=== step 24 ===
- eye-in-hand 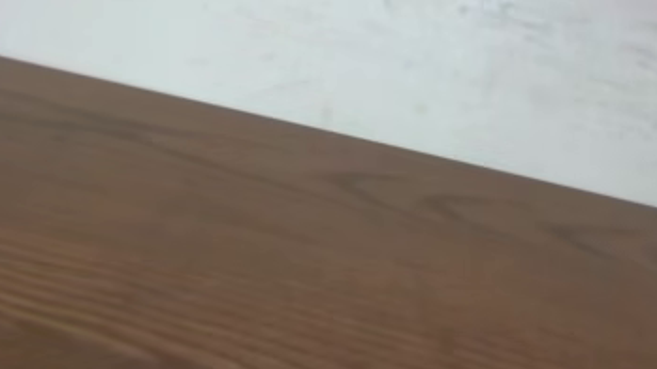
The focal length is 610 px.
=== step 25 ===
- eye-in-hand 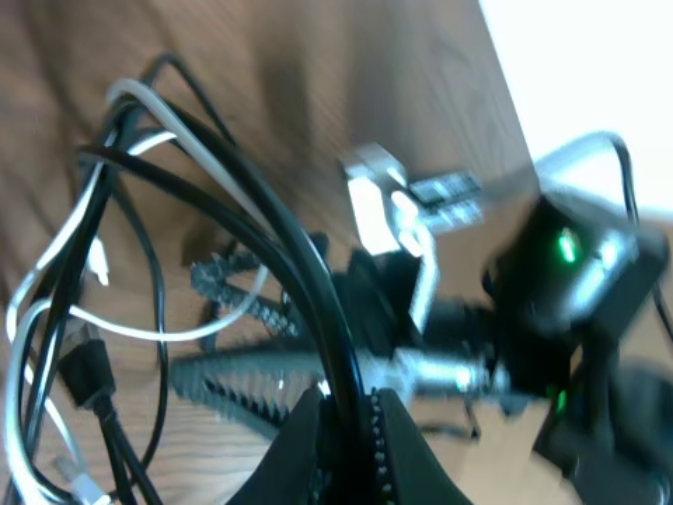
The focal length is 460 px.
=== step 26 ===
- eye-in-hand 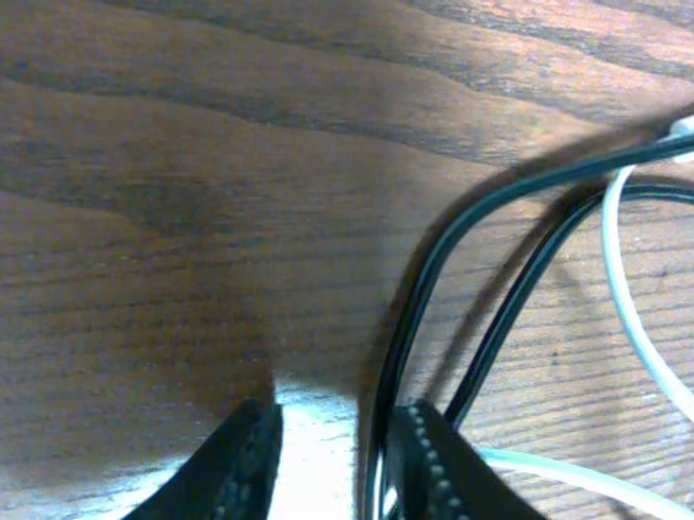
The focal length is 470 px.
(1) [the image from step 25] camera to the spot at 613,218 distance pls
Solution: 22.0 centimeters
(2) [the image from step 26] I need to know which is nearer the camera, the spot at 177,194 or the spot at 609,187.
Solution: the spot at 177,194
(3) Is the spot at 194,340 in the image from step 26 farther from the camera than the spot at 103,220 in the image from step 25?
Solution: no
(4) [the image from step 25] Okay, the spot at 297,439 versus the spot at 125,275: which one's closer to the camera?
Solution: the spot at 297,439
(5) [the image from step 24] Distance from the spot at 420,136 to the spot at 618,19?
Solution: 19.7 centimeters
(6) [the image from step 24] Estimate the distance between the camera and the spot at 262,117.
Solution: 61.4 centimeters
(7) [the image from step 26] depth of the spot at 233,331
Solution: 9.1 centimeters
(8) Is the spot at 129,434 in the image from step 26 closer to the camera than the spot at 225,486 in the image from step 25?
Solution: yes
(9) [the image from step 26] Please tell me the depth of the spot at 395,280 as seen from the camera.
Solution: 10.1 centimeters
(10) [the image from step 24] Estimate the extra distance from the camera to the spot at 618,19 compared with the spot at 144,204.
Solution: 8.9 centimeters
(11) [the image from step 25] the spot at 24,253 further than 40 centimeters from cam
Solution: no
